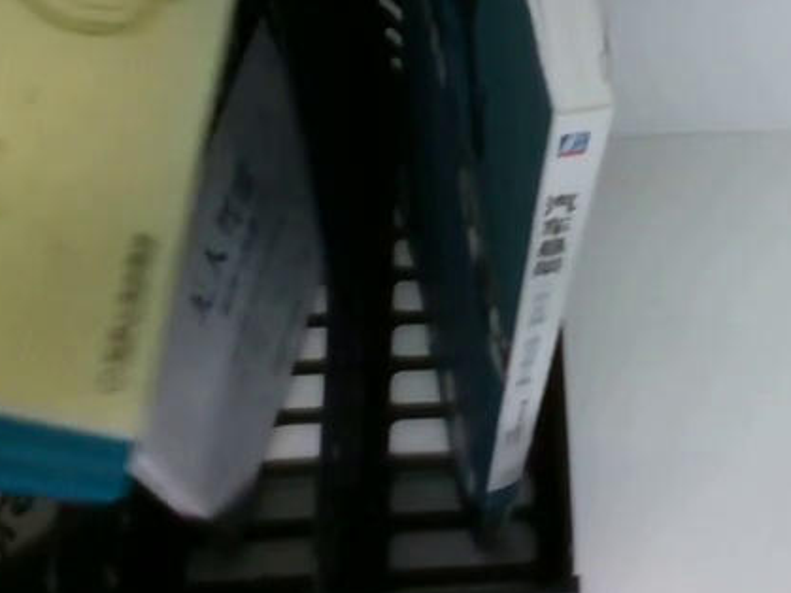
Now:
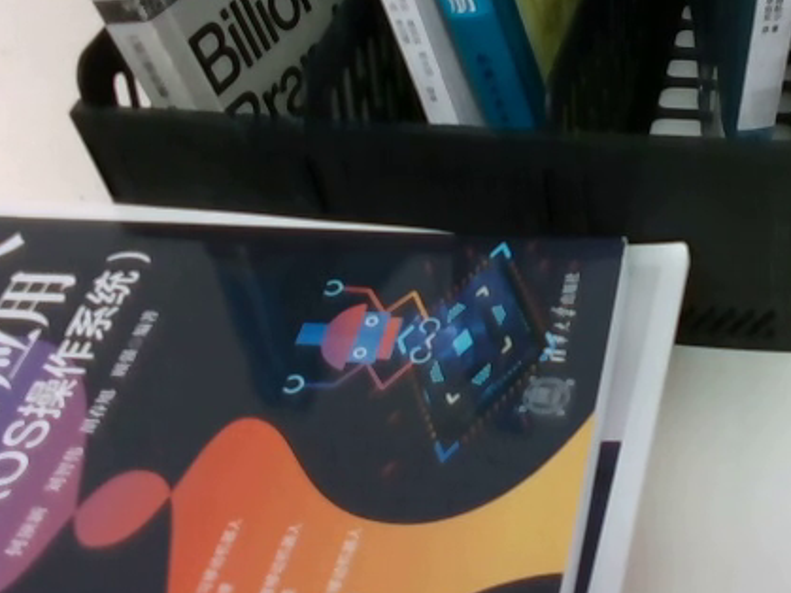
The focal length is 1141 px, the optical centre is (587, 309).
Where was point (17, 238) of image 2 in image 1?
out of view
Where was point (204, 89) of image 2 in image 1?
out of view
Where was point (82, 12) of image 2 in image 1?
out of view
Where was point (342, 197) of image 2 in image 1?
out of view
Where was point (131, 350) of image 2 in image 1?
out of view
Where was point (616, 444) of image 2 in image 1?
out of view
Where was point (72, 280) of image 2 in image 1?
out of view
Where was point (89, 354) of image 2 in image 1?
out of view
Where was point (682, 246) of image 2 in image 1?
out of view
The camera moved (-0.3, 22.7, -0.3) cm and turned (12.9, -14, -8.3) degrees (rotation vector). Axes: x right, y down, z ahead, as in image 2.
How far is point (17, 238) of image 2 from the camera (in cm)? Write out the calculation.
Same point in image 1: out of view, so can't triangulate
Depth by eye ~ 39.0 cm
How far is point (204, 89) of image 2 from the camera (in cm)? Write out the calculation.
Same point in image 1: out of view, so can't triangulate
Depth by eye ~ 40.1 cm
